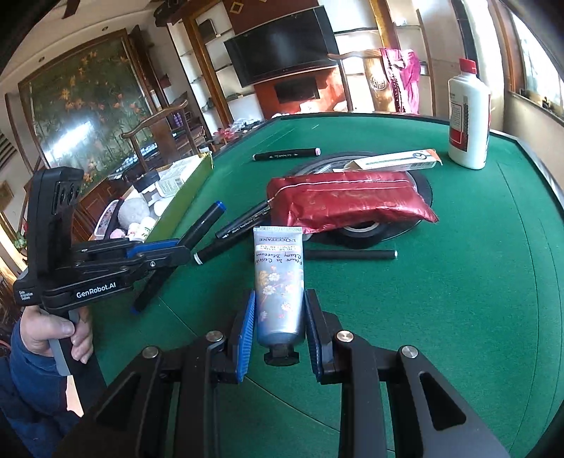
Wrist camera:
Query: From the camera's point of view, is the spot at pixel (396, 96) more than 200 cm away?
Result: nope
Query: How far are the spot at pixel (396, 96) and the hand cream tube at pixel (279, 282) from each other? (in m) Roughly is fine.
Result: 1.22
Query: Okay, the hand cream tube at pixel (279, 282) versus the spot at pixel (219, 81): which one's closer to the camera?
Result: hand cream tube at pixel (279, 282)
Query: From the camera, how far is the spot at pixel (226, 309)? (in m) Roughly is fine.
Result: 0.19
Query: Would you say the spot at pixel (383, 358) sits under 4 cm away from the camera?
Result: nope
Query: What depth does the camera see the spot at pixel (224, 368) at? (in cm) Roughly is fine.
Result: 7
